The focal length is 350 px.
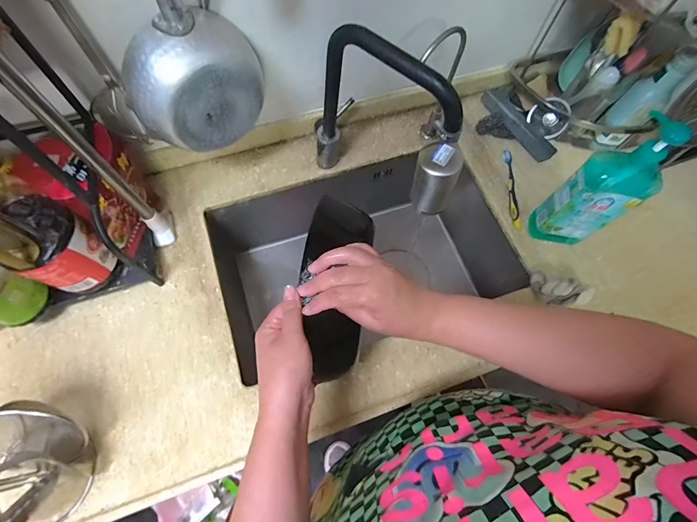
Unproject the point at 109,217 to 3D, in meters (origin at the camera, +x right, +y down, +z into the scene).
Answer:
(-0.370, -0.067, 0.547)

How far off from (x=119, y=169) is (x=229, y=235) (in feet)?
1.051

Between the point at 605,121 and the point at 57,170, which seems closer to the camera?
the point at 57,170

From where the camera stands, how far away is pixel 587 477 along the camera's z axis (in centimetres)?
21.2

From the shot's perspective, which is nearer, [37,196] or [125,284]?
[37,196]

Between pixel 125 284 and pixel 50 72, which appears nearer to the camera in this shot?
pixel 50 72

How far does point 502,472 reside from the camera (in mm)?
254

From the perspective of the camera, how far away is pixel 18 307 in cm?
52.2

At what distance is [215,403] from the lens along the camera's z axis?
0.560 meters

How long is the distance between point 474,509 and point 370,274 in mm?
210

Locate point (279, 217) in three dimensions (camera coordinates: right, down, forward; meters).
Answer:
(-0.175, -0.109, 0.893)

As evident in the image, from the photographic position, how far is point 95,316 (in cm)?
60.5

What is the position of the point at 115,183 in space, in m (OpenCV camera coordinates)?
(-0.340, -0.113, 0.514)

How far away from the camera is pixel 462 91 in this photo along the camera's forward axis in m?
0.835

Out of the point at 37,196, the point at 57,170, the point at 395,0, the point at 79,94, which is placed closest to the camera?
the point at 57,170

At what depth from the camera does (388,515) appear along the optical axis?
0.261 m

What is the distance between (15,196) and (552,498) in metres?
0.609

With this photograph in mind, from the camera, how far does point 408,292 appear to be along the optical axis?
38.1 cm

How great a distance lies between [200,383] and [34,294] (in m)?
0.284

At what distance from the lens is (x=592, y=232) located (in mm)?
634

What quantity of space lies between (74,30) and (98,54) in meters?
0.041

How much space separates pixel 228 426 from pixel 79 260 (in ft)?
1.091

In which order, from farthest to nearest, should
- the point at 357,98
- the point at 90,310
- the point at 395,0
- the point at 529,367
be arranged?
the point at 395,0, the point at 357,98, the point at 90,310, the point at 529,367
